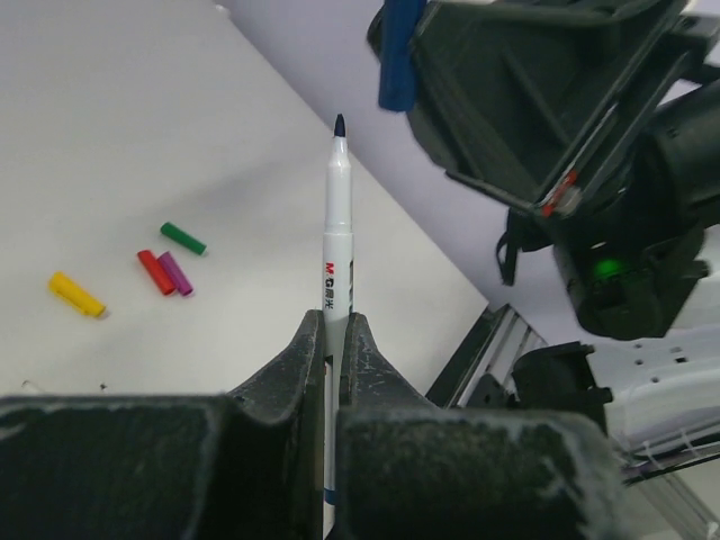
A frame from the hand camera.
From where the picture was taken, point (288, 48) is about 75.2 centimeters away.
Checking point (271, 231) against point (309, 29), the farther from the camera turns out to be point (309, 29).
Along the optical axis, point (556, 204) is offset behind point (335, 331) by 2.7 centimeters.
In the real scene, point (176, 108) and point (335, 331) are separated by 48.0 centimeters, point to point.
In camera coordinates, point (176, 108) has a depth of 51.6 centimeters.
